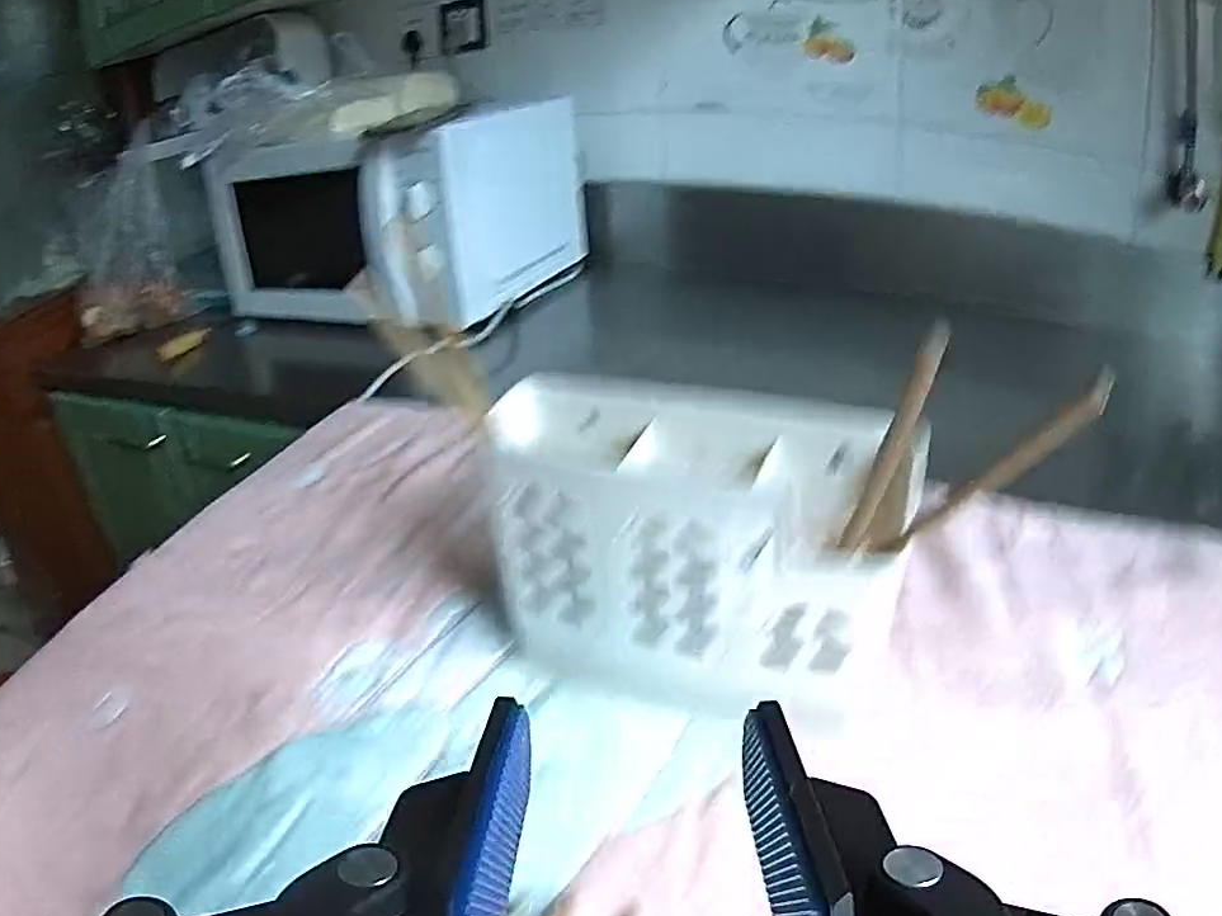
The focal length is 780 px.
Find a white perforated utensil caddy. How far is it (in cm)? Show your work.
Position in the image: (669, 525)
Edges: (492, 524), (902, 569)
Apparent span = √((902 - 492)² + (569 - 524)²) = 412 px
Real span ≈ 18.9 cm
Depth = focal length × real span / apparent span = 780 × 18.9 / 412 = 35.8 cm
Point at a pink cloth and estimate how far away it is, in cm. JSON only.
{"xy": [1077, 719], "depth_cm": 35.9}
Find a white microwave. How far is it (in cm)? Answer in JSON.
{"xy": [465, 211], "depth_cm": 80.9}
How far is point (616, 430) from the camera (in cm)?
38.2
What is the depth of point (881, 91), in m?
0.861
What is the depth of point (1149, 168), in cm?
75.7
